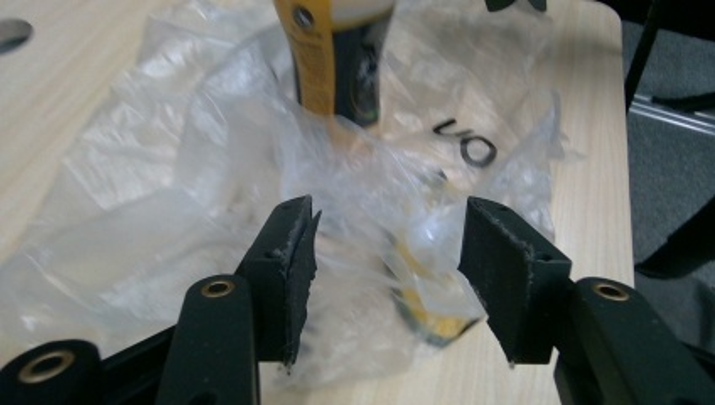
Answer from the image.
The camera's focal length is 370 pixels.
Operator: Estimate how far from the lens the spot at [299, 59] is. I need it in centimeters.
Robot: 18.7
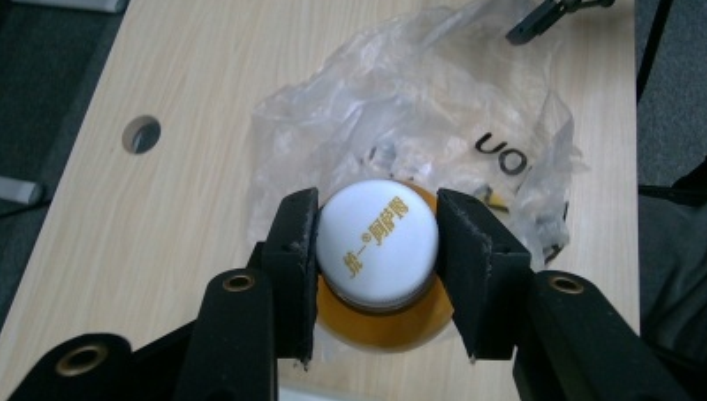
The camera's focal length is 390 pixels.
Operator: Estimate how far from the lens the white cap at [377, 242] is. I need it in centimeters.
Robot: 8.8
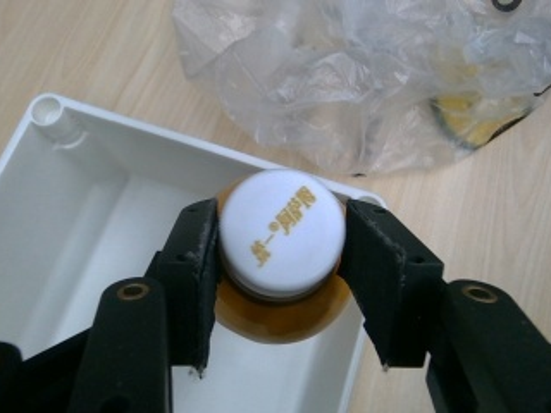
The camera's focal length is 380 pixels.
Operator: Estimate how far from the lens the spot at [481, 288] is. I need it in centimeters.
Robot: 7.2
